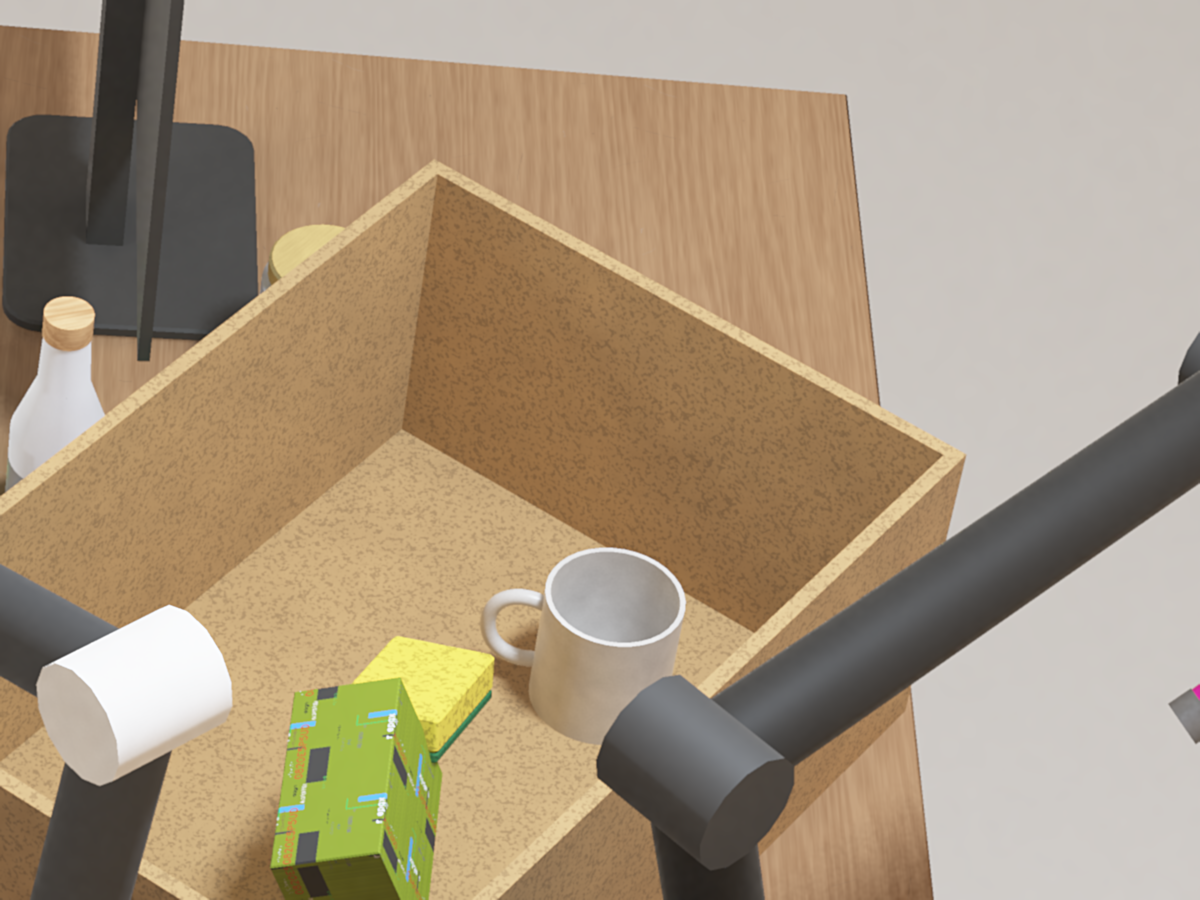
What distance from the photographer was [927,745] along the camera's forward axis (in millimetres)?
4628

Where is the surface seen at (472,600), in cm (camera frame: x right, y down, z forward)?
(-8.1, 9.5, 332.4)

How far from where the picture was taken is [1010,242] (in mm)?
5163

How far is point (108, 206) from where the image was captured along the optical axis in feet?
11.479

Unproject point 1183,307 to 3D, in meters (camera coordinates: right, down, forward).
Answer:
(0.570, -0.139, 5.123)

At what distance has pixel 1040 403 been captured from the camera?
4989 mm

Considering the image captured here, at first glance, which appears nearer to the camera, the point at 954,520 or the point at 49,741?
the point at 49,741

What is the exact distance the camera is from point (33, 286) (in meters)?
3.481

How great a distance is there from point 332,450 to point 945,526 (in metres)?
0.418

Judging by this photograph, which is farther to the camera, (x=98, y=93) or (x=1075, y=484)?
(x=98, y=93)

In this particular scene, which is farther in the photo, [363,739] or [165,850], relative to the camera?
[165,850]

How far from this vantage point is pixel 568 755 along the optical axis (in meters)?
3.233

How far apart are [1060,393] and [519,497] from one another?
5.509 feet

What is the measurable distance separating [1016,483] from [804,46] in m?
0.659

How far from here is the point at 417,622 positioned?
3302mm

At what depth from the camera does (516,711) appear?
325.5 centimetres

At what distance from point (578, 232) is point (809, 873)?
603 mm
